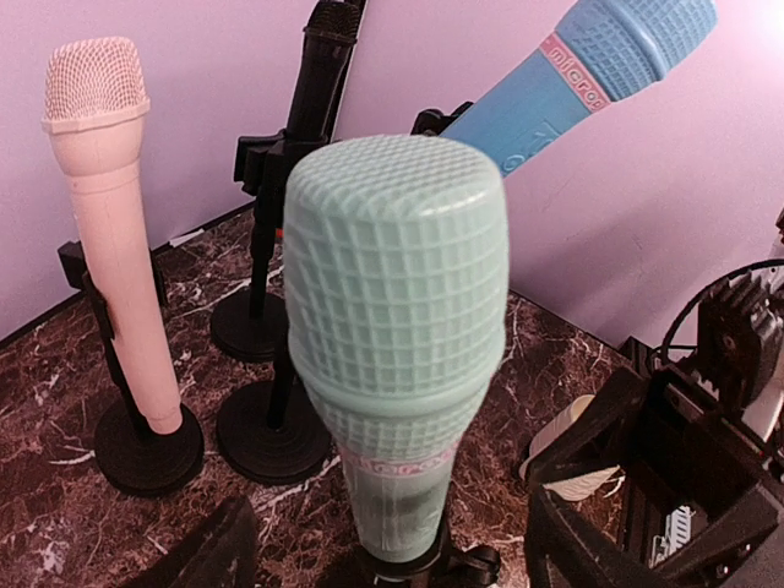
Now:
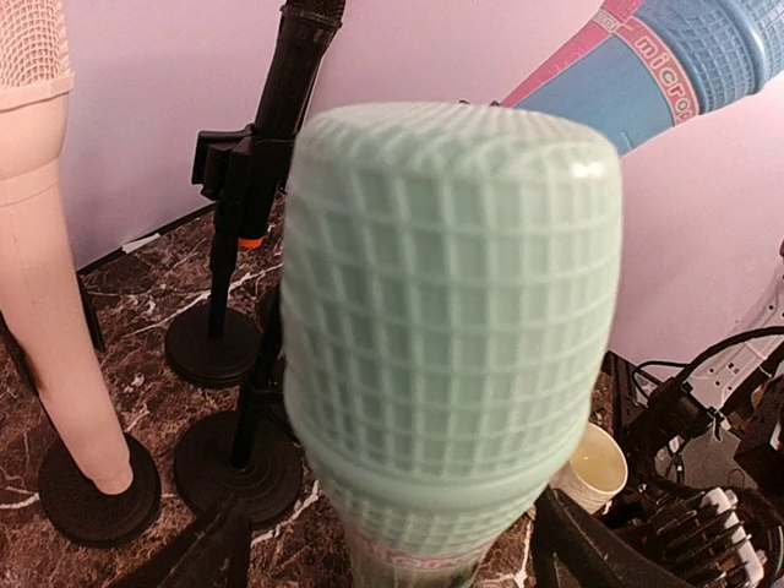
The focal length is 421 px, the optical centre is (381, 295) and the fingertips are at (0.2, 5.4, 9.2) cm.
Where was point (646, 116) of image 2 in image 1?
[564, 109]
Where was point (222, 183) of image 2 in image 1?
[260, 180]
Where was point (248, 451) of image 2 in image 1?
[281, 414]
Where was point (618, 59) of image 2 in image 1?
[538, 67]
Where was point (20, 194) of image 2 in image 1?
[113, 183]
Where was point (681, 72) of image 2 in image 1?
[585, 71]
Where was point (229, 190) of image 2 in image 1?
[266, 186]
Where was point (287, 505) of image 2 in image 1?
[315, 462]
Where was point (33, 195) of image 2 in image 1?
[122, 185]
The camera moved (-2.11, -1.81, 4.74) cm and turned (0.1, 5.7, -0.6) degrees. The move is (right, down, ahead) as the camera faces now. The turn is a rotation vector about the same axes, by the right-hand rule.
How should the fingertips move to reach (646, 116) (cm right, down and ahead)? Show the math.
Same point in image 1: (564, 109)
Lens distortion: too large to triangulate
Estimated depth ≈ 9.7 cm
Right of the camera ≈ 7.6 cm
Down from the camera ≈ -5.1 cm
From the fingertips = (right, down, depth) − fingertips = (7.6, -5.1, 9.7) − (0.2, 5.4, 9.2) = (7.4, -10.5, 0.5) cm
If I closed now, would that point be between the fingertips? no
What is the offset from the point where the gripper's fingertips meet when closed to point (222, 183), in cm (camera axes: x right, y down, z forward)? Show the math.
Same point in image 1: (260, 180)
Lens distortion: small
Corrected for the turn = (260, 180) rotated by (-0.1, -5.7, 0.6) degrees = (215, 175)
Disparity in y = 175 − 183 = -8 px, too small to triangulate
Estimated depth ≈ 28.9 cm
Right of the camera ≈ -11.8 cm
Down from the camera ≈ -8.3 cm
From the fingertips = (right, down, depth) − fingertips = (-11.8, -8.3, 28.9) − (0.2, 5.4, 9.2) = (-12.0, -13.7, 19.7) cm
If I closed now, would that point be between the fingertips? no
